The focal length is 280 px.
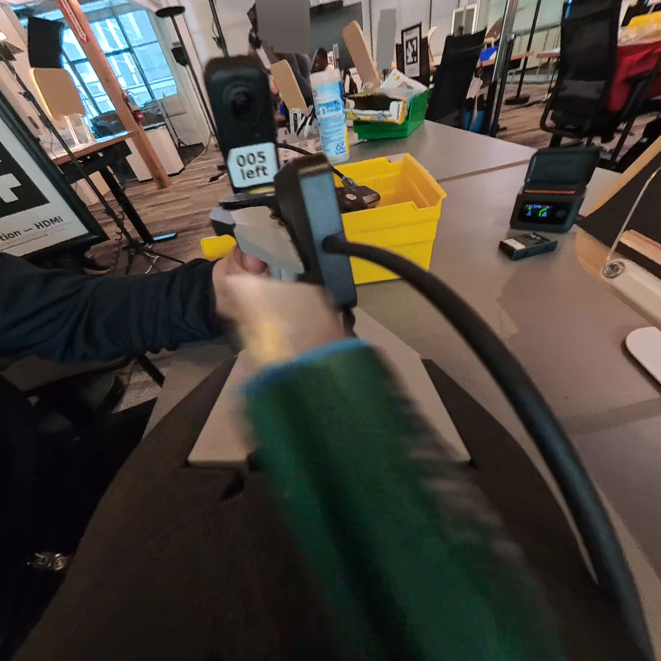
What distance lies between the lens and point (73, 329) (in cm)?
35.2

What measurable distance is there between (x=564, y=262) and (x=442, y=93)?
1980 mm

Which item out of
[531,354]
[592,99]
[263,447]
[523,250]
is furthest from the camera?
[592,99]

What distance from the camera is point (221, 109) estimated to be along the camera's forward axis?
195 mm

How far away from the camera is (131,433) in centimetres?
44.4

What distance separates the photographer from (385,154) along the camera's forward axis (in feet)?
2.82

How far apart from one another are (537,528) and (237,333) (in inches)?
13.26

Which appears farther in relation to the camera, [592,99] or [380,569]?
[592,99]

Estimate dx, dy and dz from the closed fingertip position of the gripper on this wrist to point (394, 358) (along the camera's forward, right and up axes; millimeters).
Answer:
(-57, 23, -24)

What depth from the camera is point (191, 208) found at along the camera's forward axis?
11.520ft

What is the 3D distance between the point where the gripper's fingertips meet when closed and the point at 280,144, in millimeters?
1010

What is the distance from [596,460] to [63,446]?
1.926 ft

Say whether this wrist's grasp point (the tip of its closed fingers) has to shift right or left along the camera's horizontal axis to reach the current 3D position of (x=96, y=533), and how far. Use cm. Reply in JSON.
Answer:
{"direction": "left", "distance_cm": 4.3}

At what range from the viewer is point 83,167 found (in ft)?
5.89

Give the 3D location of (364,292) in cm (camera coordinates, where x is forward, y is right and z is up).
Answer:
(36.7, 4.4, 5.0)

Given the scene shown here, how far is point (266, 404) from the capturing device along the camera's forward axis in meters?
0.07

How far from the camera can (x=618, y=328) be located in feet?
0.86

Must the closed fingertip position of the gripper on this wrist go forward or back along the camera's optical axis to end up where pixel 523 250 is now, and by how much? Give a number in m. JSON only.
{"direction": "forward", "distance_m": 0.206}

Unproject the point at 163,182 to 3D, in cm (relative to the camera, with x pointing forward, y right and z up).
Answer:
(454.5, -274.0, 242.4)

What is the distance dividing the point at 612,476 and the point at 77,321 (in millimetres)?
541

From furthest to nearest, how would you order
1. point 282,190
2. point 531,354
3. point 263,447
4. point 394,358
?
1. point 531,354
2. point 282,190
3. point 394,358
4. point 263,447

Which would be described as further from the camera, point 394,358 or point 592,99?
point 592,99

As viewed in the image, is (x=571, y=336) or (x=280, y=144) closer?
(x=571, y=336)

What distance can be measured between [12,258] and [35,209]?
30.2 centimetres

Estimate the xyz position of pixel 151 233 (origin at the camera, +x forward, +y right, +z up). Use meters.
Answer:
(3.033, -1.956, 1.056)

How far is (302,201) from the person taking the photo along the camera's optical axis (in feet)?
0.33
